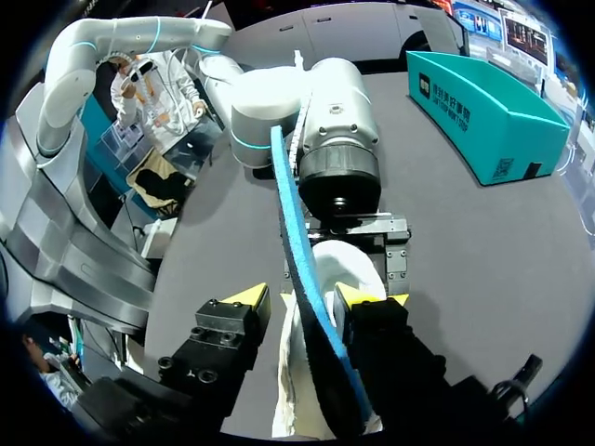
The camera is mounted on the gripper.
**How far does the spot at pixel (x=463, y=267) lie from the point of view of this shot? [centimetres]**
17.4 centimetres.

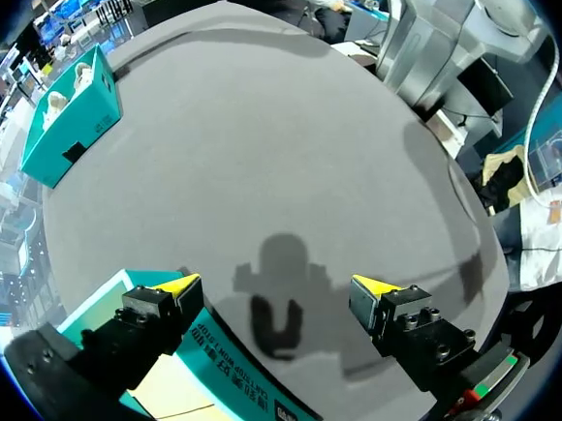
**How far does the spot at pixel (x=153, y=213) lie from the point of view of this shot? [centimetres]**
29.9 centimetres.

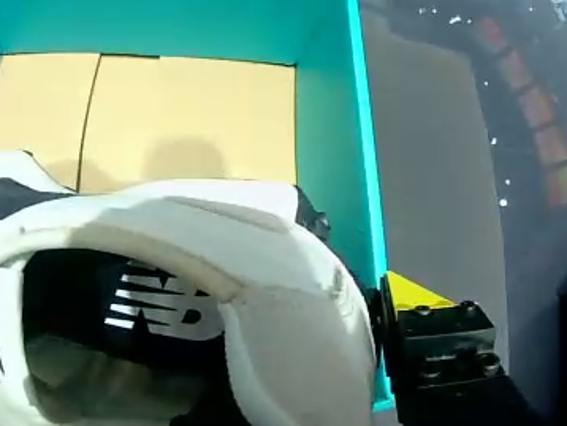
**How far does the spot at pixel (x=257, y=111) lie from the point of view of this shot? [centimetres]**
31.6 centimetres.

